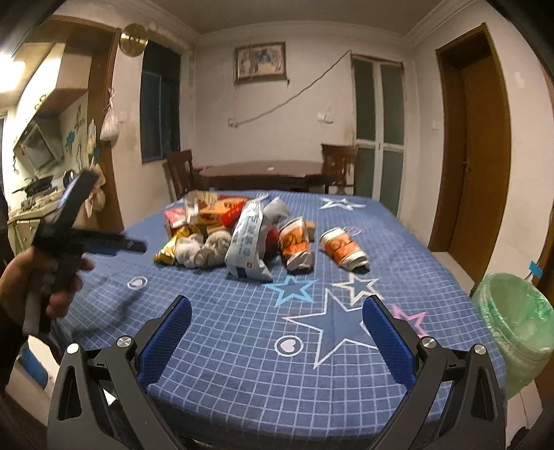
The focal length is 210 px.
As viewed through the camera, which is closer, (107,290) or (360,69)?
(107,290)

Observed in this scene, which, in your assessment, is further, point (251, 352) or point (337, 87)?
point (337, 87)

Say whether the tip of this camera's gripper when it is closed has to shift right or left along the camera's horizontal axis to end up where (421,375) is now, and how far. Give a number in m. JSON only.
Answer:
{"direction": "right", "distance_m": 0.047}

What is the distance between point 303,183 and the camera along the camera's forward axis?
1.208 metres

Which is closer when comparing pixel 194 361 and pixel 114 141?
pixel 194 361

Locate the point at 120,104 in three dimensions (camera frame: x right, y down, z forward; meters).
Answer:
(-1.184, -1.002, 1.049)

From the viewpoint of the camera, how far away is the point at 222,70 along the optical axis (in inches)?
75.25

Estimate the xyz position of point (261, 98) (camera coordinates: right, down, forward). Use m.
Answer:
(-0.173, -1.552, 2.028)

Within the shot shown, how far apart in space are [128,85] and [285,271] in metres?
1.883

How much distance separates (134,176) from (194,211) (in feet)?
4.941

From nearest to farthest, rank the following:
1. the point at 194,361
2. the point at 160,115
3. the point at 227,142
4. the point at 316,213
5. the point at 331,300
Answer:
1. the point at 194,361
2. the point at 331,300
3. the point at 316,213
4. the point at 160,115
5. the point at 227,142

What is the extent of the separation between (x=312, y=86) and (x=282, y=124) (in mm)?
574

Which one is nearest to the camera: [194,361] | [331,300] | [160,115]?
[194,361]

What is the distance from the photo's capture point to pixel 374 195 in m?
2.368

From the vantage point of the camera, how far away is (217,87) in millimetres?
2015

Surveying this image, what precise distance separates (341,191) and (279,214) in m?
2.167

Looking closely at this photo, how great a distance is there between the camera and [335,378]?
145mm

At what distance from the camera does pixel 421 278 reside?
0.869 feet

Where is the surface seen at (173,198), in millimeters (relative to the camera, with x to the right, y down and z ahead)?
(-1087, -395, 2042)

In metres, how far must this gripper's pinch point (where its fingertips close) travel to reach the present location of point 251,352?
0.089

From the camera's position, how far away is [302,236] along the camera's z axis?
1.048 feet

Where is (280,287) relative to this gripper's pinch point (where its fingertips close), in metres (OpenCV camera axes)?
(0.004, 0.031, 0.145)

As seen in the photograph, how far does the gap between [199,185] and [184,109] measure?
41.39 inches

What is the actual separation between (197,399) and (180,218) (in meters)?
0.407

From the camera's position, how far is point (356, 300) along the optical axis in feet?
0.789

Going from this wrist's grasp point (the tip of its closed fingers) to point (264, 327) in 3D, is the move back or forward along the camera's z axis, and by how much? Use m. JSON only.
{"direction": "forward", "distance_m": 0.079}

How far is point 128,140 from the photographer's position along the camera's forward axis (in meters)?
1.254
